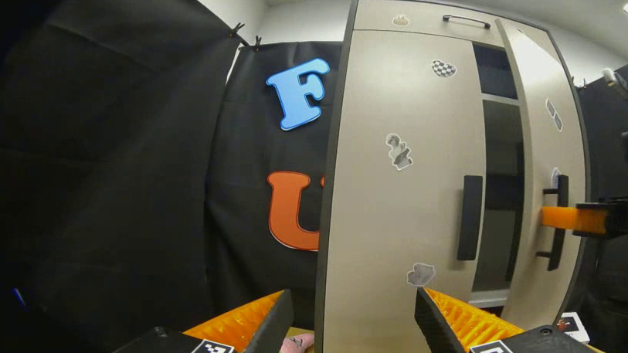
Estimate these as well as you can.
- Tell me how much more distant the point at (x=420, y=98) is than the point at (x=253, y=307).
- 9.4 in more distance.
- Is the point at (x=341, y=217) nearer to the camera than the point at (x=234, y=347), or the other way round?
- It's the point at (x=234, y=347).
- Work out how far the point at (x=361, y=275) is from the camera's viewpoint.
- Around 13.7 in.
- What's the camera's distance to the point at (x=301, y=43)?
- The camera is 38.3 in from the point at (x=301, y=43).
